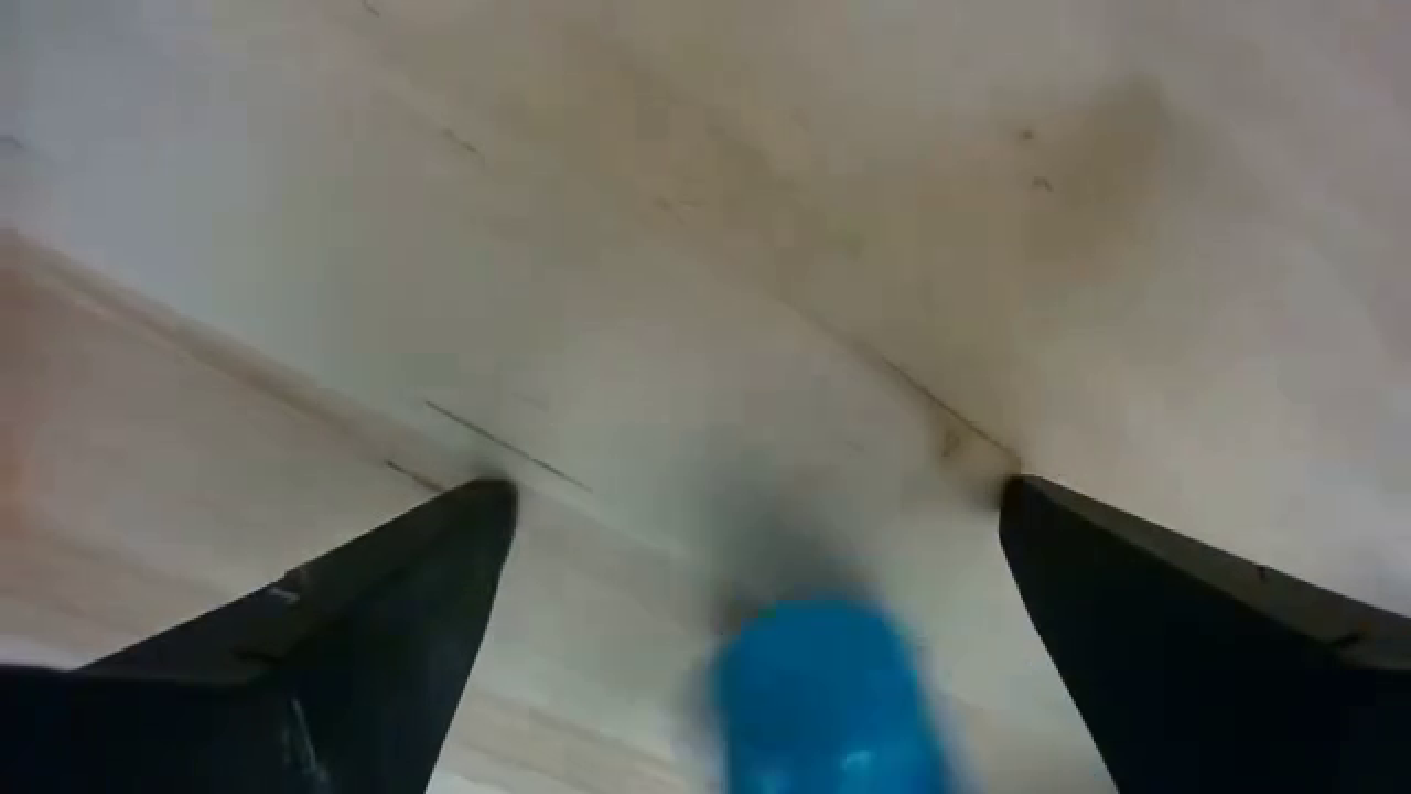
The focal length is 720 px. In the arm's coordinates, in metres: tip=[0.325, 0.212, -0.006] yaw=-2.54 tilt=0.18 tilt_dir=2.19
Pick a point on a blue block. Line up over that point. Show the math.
Blue block: pixel (821, 695)
Where the gripper would land: (771, 501)
Error right in the image ≈ 0.007 m
Error up in the image ≈ -0.025 m
Image right, in the arm's axes = (cos(yaw), sin(yaw)) = (cos(-2.54), sin(-2.54)) = (-0.824, -0.566)
Image up, in the arm's axes = (-sin(yaw), cos(yaw)) = (0.566, -0.824)
Move = error right × image right + error up × image up = 0.007 × (-0.824, -0.566) + (-0.025) × (0.566, -0.824) = (-0.020, 0.017) m
Goal = tip + move = (0.325, 0.212) + (-0.020, 0.017) = (0.305, 0.229) m
Distance to move = √((-0.020)² + 0.017²) = 0.026 m
Already lined up (within 0.02 m)? 0.026 ≥ 0.02, so no
